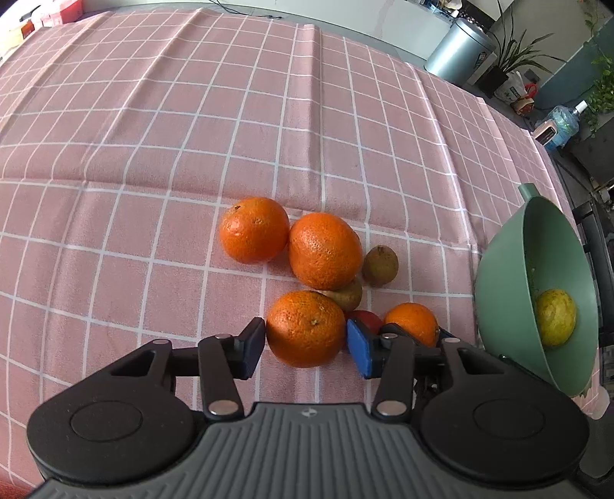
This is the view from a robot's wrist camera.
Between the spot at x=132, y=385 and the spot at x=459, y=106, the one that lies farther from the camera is the spot at x=459, y=106.
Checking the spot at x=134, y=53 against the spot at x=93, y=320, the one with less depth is the spot at x=93, y=320.
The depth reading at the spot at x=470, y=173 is 305 mm.
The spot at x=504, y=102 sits 1540 mm from the camera.
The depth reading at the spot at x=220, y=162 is 205 mm.
